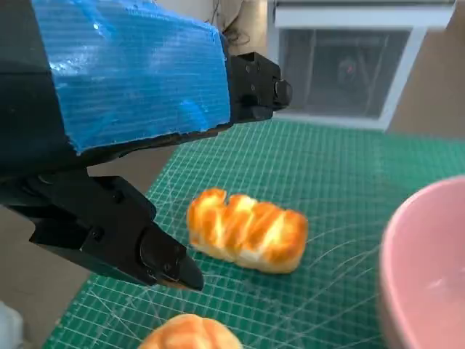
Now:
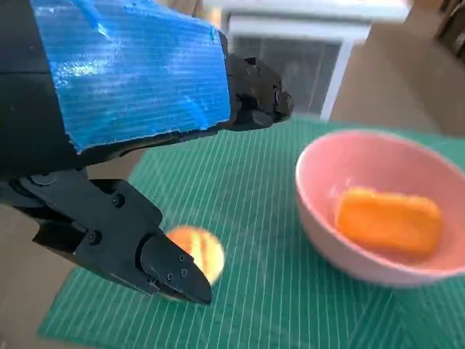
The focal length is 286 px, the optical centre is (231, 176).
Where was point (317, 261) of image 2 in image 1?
out of view
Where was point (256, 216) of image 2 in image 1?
[311, 281]
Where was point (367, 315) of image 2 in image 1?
out of view
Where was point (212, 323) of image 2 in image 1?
out of view
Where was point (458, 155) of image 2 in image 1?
out of view
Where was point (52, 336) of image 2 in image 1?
out of view
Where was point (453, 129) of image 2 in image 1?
out of view
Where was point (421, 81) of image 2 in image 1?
out of view
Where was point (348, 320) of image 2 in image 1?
out of view
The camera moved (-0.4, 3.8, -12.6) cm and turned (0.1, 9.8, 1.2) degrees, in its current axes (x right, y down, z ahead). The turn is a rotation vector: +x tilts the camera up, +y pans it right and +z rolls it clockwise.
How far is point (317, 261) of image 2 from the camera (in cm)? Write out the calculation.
Same point in image 1: out of view, so can't triangulate
Estimated depth ≈ 33.6 cm
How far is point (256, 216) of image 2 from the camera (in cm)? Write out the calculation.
Same point in image 1: (311, 281)
Lens distortion: small
With the camera's turn undone = (311, 281) rotated by (-0.1, -9.8, -1.2) degrees = (262, 277)
Parallax in y = 277 - 216 = 61 px
Pixels from centre = 277 - 176 = 101 px
Depth = (focal length · move down - pixels from centre · move ahead) / parallax = (286 · 3.8 - 101 · (-12.6)) / 61 = (1086.8 - (-1272.6)) / 61 = 2359.4 / 61 = 38.7 cm
